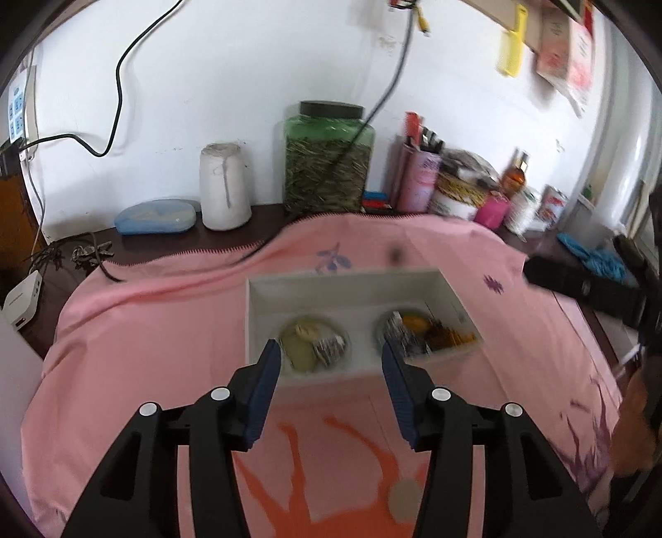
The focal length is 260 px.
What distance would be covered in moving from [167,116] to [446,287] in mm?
418

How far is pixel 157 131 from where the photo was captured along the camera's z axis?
254mm

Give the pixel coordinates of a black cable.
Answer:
(260, 247)

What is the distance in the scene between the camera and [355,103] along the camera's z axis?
310mm

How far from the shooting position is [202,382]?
0.567 ft

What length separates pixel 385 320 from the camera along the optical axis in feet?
0.750

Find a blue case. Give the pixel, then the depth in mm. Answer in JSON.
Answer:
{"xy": [155, 217], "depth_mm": 306}

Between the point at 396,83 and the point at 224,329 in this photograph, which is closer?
the point at 224,329

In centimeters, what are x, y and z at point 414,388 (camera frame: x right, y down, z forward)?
(2.8, 3.6, 7.8)

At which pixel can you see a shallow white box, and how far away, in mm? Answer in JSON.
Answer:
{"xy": [342, 278], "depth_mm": 221}

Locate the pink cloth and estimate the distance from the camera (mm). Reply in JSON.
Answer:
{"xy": [145, 330], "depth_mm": 194}

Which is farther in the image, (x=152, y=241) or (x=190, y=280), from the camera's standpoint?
(x=152, y=241)

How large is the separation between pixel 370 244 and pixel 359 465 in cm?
26.0

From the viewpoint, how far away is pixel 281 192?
388mm

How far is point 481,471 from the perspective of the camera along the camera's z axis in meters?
0.134

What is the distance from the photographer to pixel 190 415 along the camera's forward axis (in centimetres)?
6.1

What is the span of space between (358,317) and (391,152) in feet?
0.982

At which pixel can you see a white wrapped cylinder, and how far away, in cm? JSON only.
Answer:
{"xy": [225, 186], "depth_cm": 28.8}

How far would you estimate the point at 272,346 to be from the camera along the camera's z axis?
0.350 ft

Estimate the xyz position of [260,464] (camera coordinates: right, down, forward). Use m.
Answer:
(-0.049, 0.125, 0.136)

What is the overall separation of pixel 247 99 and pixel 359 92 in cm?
16.1

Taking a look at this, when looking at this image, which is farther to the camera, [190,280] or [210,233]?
[210,233]
